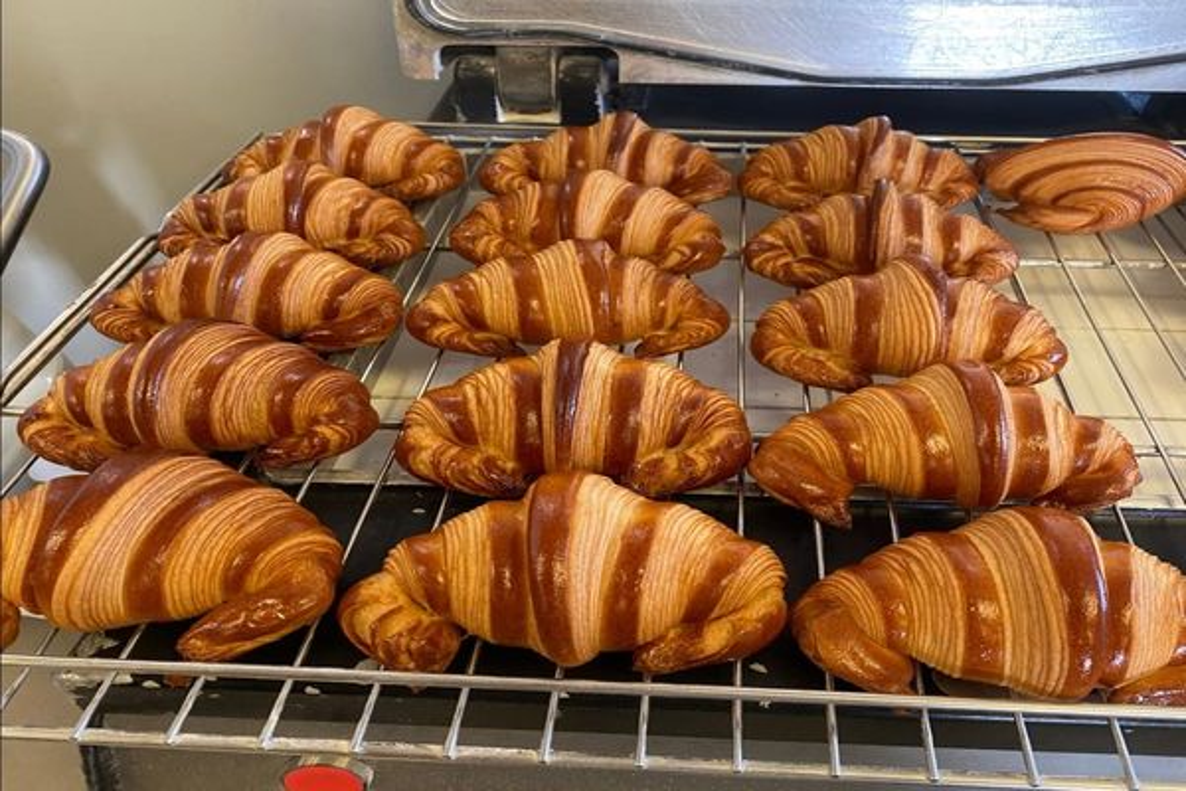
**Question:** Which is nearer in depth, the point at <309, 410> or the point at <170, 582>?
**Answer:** the point at <170, 582>

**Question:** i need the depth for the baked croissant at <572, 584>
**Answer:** approximately 51 centimetres

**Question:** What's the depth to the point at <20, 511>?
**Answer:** approximately 54 centimetres

